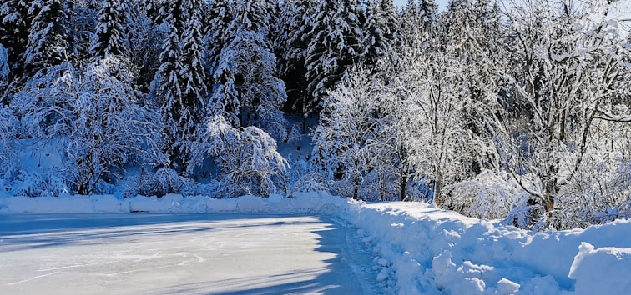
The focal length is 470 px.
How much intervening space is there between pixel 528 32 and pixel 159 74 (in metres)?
24.8

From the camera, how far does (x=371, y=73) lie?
30442mm

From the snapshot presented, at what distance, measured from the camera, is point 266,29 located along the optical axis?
36.3 meters

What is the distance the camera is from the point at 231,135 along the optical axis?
934 inches

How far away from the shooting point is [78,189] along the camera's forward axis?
889 inches

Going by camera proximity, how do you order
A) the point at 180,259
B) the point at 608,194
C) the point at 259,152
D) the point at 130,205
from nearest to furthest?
1. the point at 608,194
2. the point at 180,259
3. the point at 130,205
4. the point at 259,152

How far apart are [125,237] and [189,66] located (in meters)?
19.3

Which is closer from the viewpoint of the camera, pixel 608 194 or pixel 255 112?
pixel 608 194

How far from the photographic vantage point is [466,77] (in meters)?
13.0

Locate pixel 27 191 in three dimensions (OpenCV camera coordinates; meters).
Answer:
(-12.79, 1.96, 21.80)

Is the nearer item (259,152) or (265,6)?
(259,152)

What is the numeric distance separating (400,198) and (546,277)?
20304 millimetres

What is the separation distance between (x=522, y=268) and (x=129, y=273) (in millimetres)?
5318

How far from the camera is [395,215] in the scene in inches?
431

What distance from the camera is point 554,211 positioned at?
7.46 metres

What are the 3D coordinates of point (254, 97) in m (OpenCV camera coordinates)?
(-4.09, -3.39, 32.37)

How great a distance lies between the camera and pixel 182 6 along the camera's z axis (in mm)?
32301

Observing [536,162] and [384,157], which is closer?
[536,162]

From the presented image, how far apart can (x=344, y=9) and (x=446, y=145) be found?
59.2 ft

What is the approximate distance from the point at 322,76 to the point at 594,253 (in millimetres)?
29132

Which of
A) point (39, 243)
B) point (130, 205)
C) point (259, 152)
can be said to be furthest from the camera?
point (259, 152)

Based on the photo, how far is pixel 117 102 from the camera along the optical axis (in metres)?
23.6

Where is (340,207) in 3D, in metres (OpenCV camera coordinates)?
(1.06, 2.54, 19.95)
